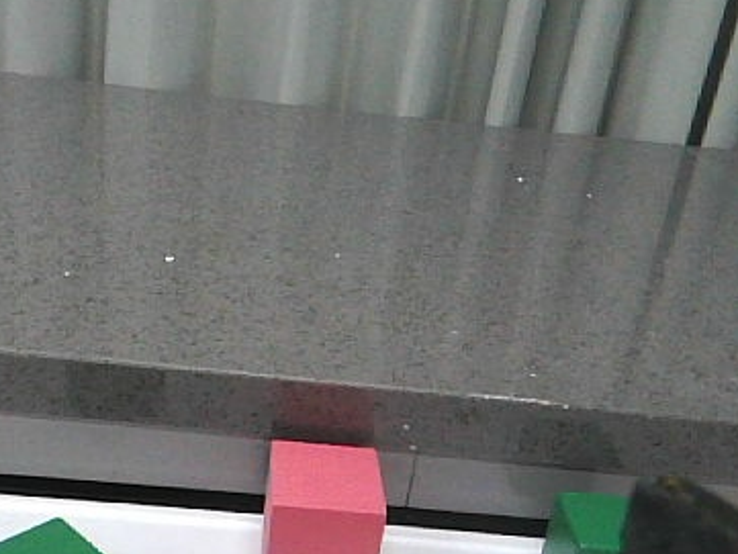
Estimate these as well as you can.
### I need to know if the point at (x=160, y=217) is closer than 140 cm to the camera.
Yep.

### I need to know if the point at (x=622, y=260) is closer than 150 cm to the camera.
Yep.

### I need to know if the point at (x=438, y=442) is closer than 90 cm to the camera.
Yep.

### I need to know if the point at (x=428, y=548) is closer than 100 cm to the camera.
Yep.

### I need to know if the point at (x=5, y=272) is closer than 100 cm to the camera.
Yep.

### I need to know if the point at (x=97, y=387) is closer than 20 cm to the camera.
Nope.

